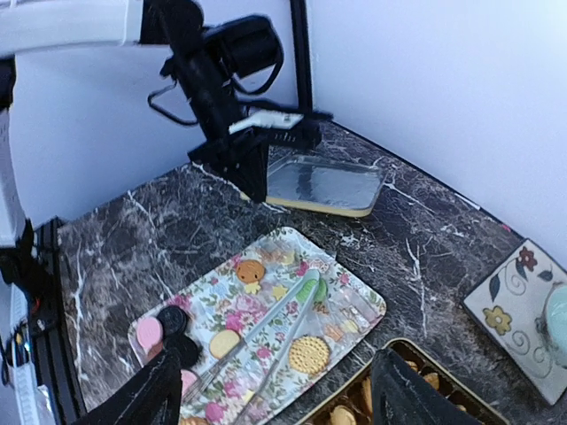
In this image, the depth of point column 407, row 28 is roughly 460 millimeters.
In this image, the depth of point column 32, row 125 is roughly 458 millimeters.
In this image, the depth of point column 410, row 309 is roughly 365 millimeters.
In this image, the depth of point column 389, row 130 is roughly 631 millimeters.
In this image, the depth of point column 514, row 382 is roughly 259 millimeters.
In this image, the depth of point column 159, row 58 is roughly 552 millimeters.
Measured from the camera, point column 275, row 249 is 451 millimeters away.
